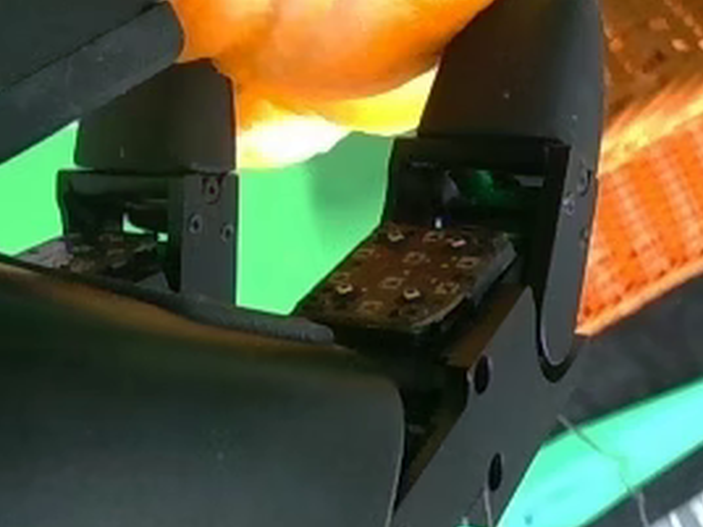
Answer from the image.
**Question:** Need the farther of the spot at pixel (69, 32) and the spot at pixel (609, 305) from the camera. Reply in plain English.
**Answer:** The farther one is the spot at pixel (609, 305).

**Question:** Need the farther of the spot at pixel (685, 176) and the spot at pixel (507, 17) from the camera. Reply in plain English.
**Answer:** The farther one is the spot at pixel (685, 176).

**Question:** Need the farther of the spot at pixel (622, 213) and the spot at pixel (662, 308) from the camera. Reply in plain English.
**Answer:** The farther one is the spot at pixel (662, 308).

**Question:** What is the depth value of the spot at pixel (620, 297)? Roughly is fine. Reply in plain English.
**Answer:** Maybe 417 mm.

